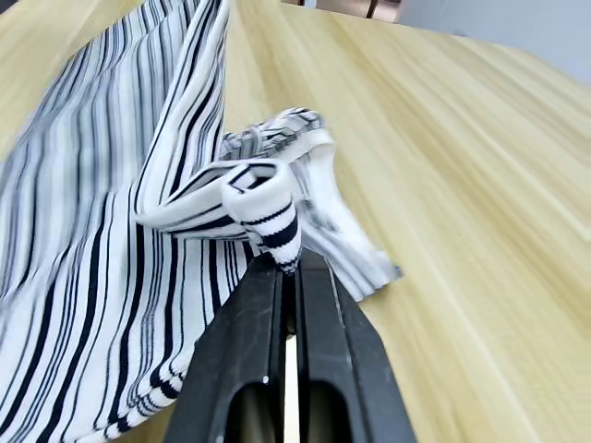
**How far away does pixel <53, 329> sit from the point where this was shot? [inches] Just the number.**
5.2

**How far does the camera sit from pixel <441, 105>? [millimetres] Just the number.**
429

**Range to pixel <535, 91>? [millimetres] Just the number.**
554

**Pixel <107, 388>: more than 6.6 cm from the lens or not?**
yes

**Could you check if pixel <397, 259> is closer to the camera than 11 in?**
yes

